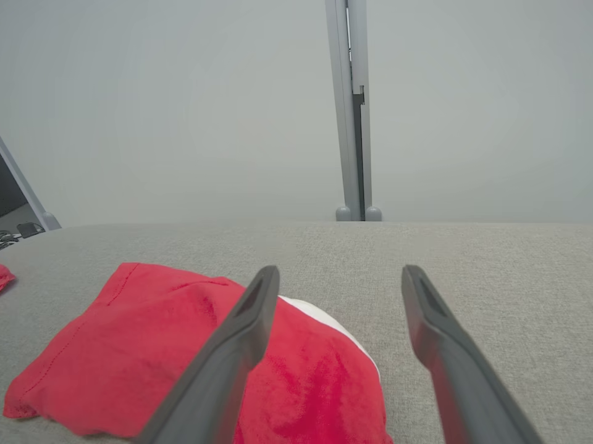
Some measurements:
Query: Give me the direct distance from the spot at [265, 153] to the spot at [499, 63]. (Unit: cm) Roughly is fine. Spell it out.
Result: fifty-one centimetres
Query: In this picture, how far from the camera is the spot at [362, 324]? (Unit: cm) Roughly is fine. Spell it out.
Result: twenty-four centimetres
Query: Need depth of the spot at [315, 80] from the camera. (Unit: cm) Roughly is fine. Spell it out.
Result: sixty-four centimetres
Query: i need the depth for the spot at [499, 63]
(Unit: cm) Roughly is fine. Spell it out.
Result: fifty-two centimetres
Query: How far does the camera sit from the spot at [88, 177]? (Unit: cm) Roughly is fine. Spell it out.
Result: ninety-five centimetres
